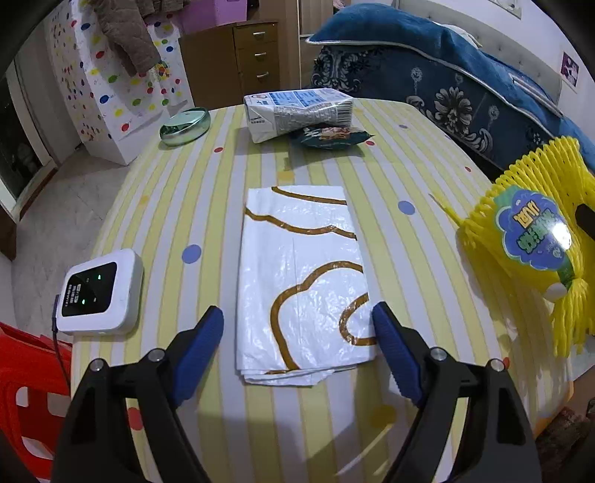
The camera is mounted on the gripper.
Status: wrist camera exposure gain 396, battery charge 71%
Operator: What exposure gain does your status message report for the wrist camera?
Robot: 396
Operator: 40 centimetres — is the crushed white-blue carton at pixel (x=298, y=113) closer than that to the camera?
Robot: yep
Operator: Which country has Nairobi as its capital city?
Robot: Kenya
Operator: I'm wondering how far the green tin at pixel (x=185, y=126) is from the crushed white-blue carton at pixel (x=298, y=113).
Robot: Roughly 14.2 centimetres in a straight line.
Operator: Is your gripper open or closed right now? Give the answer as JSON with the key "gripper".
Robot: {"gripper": "open"}
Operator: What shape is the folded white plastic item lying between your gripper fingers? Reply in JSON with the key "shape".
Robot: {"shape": "rectangular"}
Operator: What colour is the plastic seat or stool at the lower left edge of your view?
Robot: It is red.
